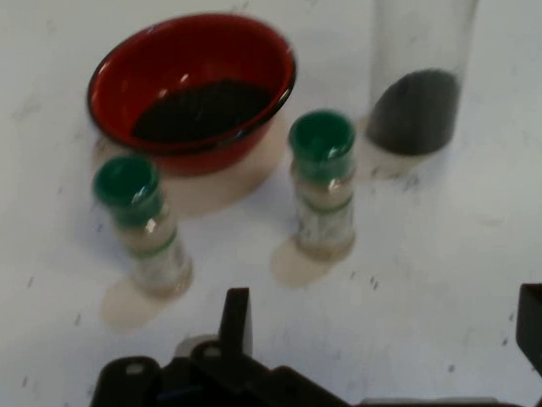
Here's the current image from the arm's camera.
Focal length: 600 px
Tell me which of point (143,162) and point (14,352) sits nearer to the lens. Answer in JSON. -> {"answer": "point (143,162)"}
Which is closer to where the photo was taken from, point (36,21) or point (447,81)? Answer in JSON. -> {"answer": "point (447,81)"}
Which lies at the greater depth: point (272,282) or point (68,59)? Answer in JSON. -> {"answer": "point (68,59)"}
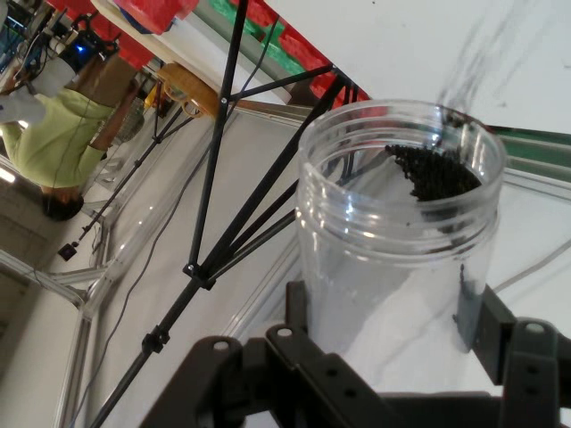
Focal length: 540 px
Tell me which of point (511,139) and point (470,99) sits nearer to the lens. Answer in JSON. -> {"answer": "point (470,99)"}
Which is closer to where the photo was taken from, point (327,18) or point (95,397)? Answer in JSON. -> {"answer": "point (327,18)"}
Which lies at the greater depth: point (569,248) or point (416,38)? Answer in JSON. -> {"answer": "point (569,248)"}
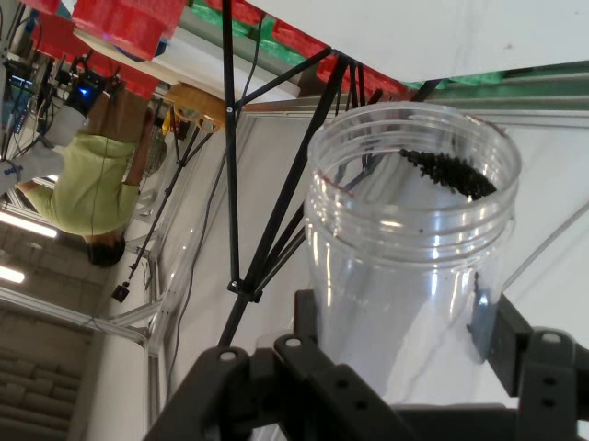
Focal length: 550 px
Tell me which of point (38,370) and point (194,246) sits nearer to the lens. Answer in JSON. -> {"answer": "point (194,246)"}
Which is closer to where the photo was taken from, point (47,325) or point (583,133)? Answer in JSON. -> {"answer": "point (583,133)"}
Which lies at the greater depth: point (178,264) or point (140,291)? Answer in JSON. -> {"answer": "point (140,291)"}
